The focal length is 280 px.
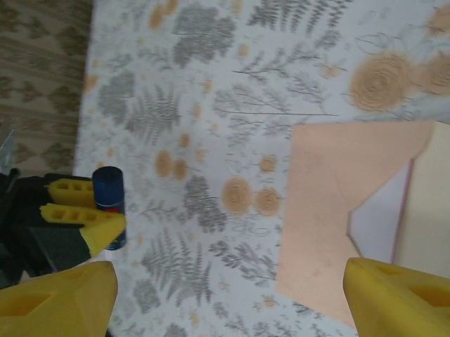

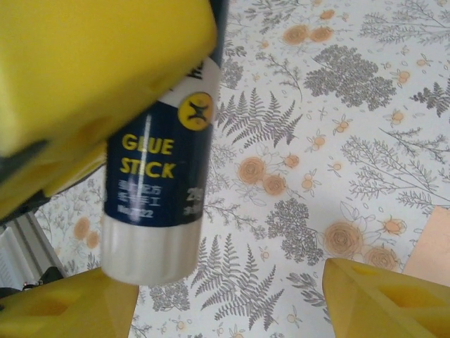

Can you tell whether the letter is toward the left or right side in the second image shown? Left.
